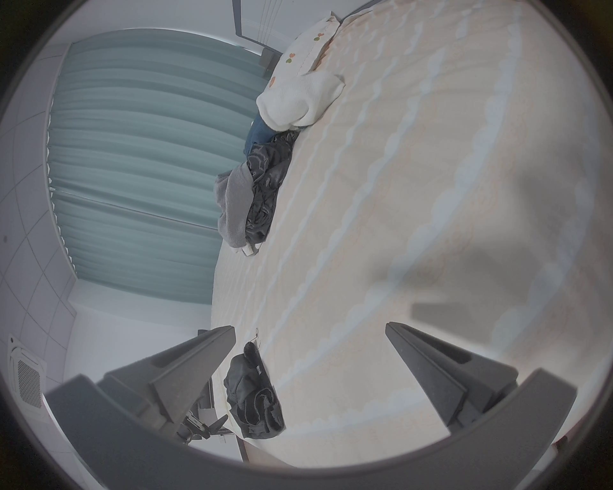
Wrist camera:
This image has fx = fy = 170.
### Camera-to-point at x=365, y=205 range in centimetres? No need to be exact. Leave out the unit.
15

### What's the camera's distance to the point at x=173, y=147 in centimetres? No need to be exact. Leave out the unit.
105

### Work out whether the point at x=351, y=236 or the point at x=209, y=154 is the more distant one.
point at x=209, y=154

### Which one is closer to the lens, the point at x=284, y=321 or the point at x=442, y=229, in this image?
point at x=442, y=229

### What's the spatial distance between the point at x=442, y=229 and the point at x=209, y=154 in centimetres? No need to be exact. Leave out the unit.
167

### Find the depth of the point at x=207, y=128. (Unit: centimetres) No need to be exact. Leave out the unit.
107

